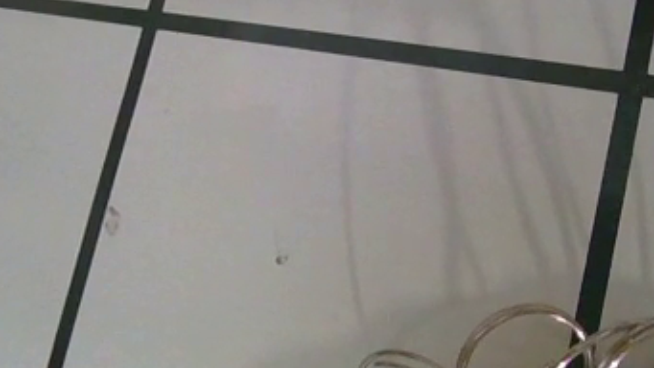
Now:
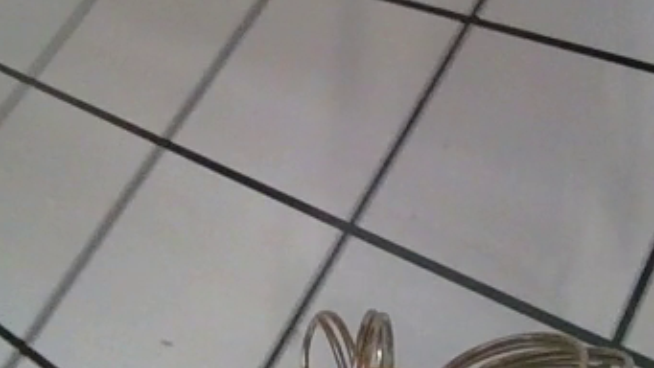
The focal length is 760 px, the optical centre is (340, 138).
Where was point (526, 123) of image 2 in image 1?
out of view
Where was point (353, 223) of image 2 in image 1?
[159, 8]
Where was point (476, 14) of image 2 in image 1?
out of view
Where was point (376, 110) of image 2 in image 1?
out of view
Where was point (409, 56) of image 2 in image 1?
out of view
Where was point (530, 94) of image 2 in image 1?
out of view
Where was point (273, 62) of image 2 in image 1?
out of view
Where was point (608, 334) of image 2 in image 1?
[618, 62]
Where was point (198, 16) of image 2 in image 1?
out of view
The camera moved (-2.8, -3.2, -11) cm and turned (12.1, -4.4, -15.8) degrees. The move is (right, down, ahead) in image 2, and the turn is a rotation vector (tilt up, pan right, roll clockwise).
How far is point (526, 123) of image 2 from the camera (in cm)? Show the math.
In image 1: out of view, so can't triangulate
Depth: about 27.9 cm
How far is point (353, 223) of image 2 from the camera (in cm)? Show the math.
In image 1: (159, 8)
Lens distortion: small
Without the rotation = (159, 8) rotated by (-12.1, 4.4, 15.8) degrees = (241, 134)
Disparity in x = 241 - 353 = -112 px
Pixels from centre = 241 - 340 = -99 px
Depth = (focal length * move right - pixels from centre * move ahead) / disparity = (760 * (-2.8) - (-99) * (-11)) / (-112) = (-2128 - 1089) / (-112) = -3217 / (-112) = 28.7 cm
